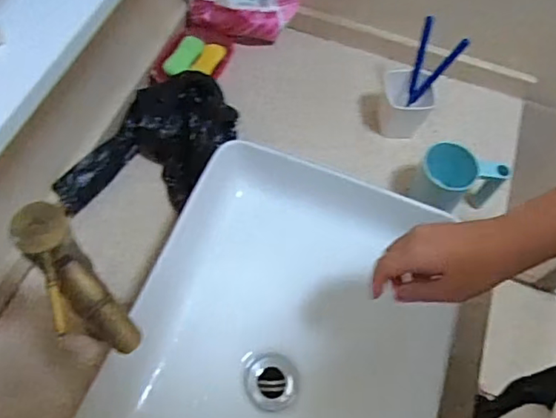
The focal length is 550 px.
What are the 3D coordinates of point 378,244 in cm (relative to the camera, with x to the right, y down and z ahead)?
(12.9, 4.4, 73.1)

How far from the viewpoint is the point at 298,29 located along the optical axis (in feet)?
3.054

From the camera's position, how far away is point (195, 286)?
0.686 metres

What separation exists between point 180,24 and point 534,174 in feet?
2.148

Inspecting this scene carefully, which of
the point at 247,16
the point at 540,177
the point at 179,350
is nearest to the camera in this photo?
the point at 179,350

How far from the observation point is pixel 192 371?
0.657m

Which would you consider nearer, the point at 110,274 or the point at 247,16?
the point at 110,274

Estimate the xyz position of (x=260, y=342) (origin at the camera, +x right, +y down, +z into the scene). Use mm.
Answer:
(-22, 158, 694)

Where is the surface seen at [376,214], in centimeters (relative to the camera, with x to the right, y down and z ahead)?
(12.7, 0.5, 73.3)

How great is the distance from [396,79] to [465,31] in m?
0.139

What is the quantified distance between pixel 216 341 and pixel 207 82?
0.366m

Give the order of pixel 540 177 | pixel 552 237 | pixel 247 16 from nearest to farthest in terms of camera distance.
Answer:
pixel 552 237
pixel 247 16
pixel 540 177

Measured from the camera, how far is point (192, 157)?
797mm

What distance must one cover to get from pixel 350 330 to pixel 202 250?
21.1 centimetres

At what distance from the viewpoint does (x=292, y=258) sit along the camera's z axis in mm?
725

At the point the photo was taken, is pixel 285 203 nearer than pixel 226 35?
Yes

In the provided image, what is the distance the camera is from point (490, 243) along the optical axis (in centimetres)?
47.9

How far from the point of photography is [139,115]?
0.771 m

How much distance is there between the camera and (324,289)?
725 millimetres

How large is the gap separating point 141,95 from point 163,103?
1.32 inches

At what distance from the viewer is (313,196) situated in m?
0.730

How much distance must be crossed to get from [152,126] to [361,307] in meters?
0.376

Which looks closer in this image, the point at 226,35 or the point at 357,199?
the point at 357,199
